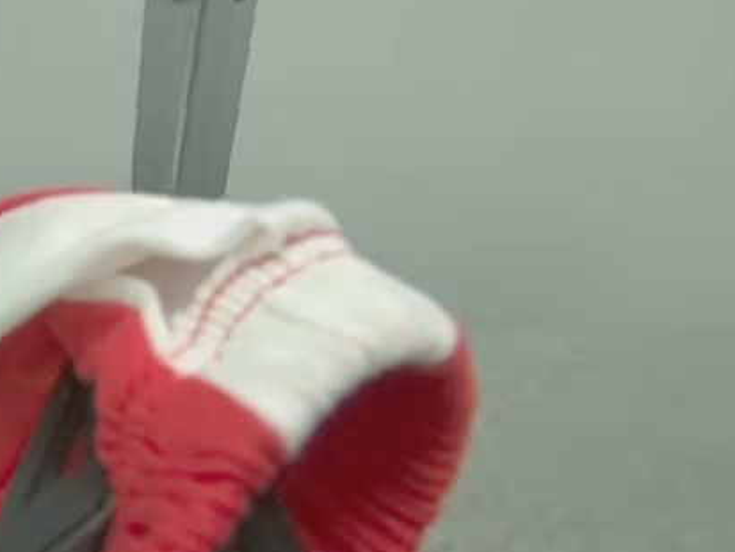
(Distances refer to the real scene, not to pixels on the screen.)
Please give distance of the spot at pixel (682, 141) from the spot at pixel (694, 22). 4.2 inches
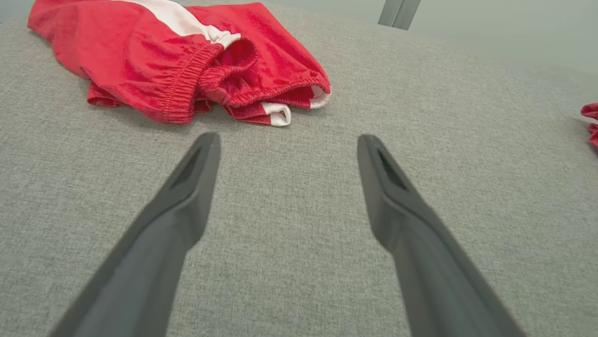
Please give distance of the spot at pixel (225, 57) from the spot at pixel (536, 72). 16.6 inches
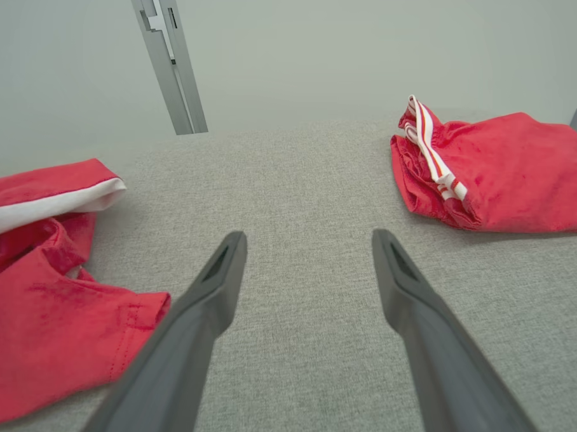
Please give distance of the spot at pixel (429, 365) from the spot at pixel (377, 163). 10.6 inches
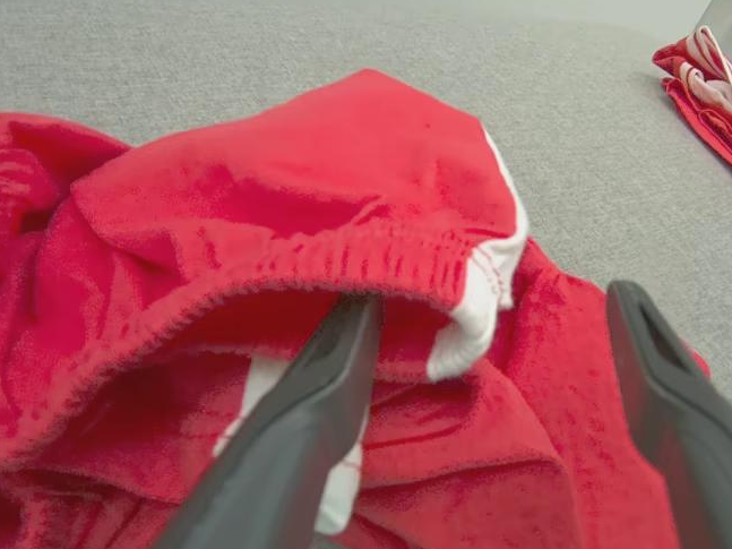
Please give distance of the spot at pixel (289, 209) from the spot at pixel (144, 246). 1.2 inches
